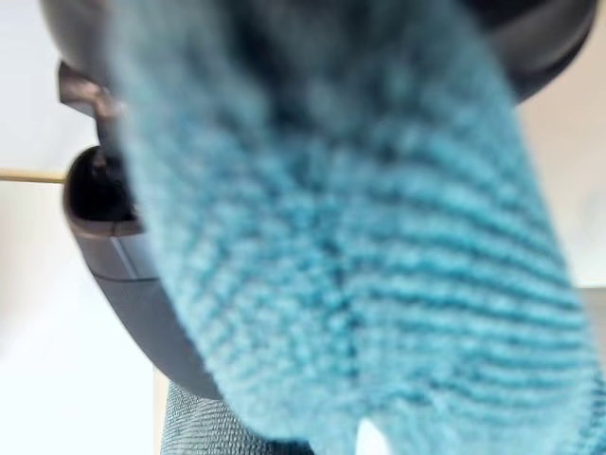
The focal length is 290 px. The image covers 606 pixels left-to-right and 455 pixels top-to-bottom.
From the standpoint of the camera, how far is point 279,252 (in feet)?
0.18

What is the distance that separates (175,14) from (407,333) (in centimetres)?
6.7

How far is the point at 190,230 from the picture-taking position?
5.4 centimetres

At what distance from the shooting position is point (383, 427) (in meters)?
0.07

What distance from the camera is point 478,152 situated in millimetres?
51

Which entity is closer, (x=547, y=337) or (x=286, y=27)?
(x=286, y=27)

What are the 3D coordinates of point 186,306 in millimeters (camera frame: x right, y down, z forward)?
(-26, 16, 60)

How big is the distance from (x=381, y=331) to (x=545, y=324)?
0.04 metres

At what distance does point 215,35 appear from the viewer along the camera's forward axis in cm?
4.2

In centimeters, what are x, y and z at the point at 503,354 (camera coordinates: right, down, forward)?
(4.1, 2.6, 6.1)

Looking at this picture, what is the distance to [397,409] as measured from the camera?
64 millimetres

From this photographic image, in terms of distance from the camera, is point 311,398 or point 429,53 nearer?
point 429,53

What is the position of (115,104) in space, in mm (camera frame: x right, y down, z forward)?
(-33, -22, 49)

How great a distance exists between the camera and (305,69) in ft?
0.15

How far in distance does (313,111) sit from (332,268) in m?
0.03

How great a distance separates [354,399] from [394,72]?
66mm

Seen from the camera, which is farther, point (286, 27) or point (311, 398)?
point (311, 398)

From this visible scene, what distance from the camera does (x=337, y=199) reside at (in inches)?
2.05

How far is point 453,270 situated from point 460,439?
42 millimetres

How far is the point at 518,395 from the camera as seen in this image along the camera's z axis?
63mm

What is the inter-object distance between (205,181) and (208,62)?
0.062ft
